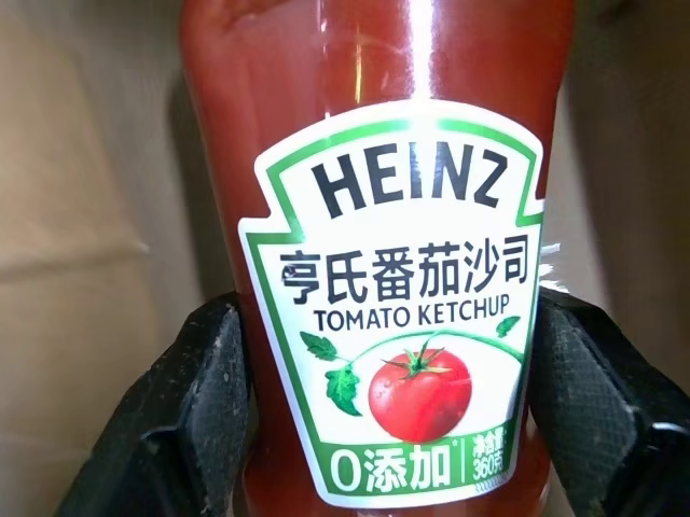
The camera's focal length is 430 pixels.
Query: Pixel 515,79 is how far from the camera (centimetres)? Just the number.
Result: 6.7
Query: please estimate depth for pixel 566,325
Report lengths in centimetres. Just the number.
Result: 7.5
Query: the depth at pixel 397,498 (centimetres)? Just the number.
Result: 7.4
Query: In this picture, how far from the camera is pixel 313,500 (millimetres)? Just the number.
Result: 78
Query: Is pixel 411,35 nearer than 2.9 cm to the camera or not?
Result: no
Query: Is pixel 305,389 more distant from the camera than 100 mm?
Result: no
